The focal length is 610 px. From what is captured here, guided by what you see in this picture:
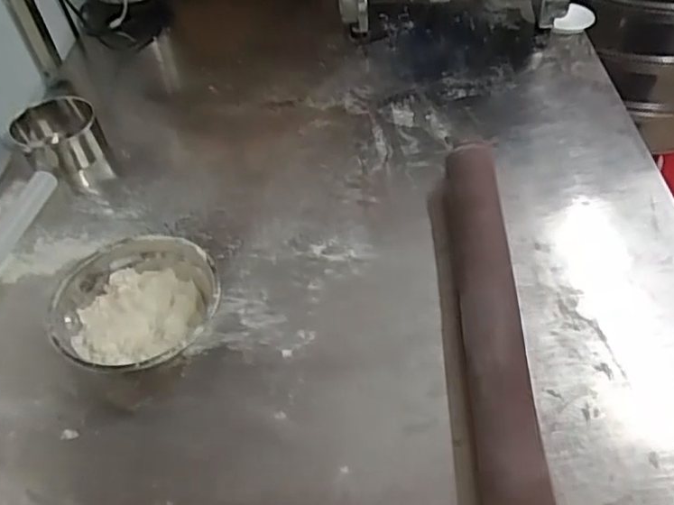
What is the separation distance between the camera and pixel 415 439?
50.3 centimetres

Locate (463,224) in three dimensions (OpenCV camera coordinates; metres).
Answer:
(0.127, -0.029, 0.603)

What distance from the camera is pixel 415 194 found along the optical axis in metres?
0.699

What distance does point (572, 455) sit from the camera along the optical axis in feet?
1.587

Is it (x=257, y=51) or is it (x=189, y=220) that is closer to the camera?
(x=189, y=220)

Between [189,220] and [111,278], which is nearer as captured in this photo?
[111,278]

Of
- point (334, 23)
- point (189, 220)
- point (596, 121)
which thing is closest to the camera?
point (189, 220)

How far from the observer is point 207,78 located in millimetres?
879

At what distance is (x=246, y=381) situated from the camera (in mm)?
549

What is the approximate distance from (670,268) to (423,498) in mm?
349

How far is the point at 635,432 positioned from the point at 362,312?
0.262 metres

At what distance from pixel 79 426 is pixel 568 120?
2.128 ft

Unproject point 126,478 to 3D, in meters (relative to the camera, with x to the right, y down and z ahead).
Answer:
(-0.168, 0.182, 0.501)

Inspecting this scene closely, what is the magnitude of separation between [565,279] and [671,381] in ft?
0.444

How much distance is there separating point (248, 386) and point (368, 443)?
4.67 inches

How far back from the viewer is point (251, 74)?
0.866 m

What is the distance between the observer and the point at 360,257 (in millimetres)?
640

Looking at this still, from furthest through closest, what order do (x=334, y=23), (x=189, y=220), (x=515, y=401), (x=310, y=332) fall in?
1. (x=334, y=23)
2. (x=189, y=220)
3. (x=310, y=332)
4. (x=515, y=401)

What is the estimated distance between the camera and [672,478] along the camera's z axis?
465 millimetres

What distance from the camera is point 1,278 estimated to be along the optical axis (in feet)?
2.111

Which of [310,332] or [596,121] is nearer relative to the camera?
[310,332]

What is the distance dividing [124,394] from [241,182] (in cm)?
27.3

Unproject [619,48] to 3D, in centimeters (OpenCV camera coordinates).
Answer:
(53.3, -38.6, 111.4)
